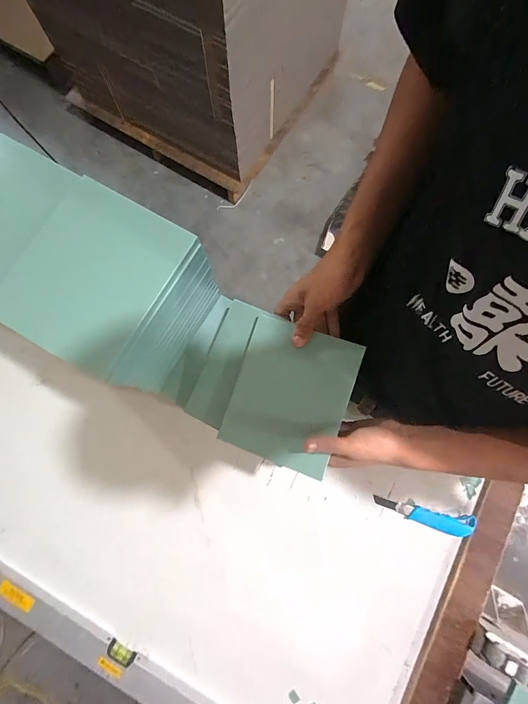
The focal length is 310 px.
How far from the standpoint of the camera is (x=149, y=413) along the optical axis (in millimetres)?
667

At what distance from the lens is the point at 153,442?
65.5cm

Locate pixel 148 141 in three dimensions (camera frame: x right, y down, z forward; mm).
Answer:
(-578, -1054, 1545)

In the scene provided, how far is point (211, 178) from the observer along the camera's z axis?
1.61 m

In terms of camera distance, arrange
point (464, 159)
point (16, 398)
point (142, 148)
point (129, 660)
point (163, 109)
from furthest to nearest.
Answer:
point (142, 148), point (163, 109), point (16, 398), point (129, 660), point (464, 159)

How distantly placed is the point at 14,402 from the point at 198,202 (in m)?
1.33

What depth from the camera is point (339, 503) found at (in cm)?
64.4

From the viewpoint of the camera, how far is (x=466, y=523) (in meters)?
0.62

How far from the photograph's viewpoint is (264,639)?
61.1cm

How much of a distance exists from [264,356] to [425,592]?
2.003ft

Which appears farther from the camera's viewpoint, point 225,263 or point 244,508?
point 225,263

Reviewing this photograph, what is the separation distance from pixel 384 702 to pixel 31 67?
2.44 metres

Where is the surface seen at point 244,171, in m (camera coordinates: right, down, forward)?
(-0.104, -0.945, 1.616)

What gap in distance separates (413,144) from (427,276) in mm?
150

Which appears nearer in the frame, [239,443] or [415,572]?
[239,443]

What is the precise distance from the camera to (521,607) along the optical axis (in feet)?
4.30

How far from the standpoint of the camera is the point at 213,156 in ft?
4.95

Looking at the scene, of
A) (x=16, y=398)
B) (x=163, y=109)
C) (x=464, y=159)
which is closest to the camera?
(x=464, y=159)

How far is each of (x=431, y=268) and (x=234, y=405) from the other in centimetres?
31.3

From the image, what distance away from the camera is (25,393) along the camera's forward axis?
29.75 inches

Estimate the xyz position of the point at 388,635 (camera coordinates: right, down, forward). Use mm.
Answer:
(249, 564, 614)

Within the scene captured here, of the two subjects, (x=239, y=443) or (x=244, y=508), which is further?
(x=244, y=508)

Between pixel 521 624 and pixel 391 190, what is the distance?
1856mm
